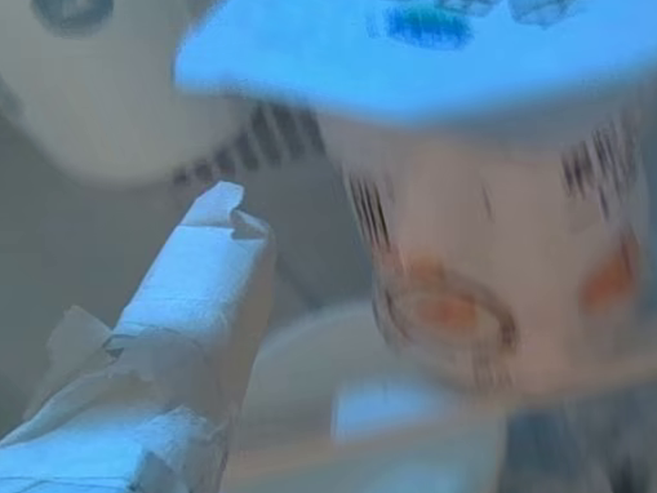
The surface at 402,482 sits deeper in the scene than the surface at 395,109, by 9.5 centimeters.
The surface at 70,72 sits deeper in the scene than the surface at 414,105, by 7.4 centimeters.
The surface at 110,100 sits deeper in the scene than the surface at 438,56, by 7.4 centimeters.
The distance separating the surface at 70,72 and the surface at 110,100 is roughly 1.0 centimeters.
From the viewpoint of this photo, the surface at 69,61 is 17.5 centimeters away.
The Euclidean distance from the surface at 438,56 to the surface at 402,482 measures 11.9 centimeters.
